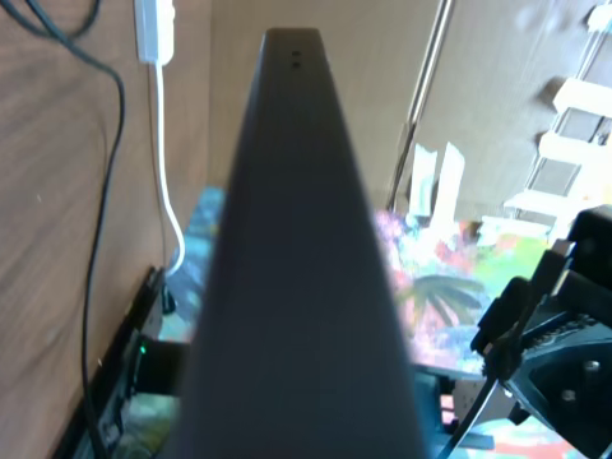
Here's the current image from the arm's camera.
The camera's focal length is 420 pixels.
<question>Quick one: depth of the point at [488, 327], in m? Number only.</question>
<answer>0.301</answer>
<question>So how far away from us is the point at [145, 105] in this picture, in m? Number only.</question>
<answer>0.489</answer>
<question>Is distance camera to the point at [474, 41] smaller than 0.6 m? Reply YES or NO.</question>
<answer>NO</answer>
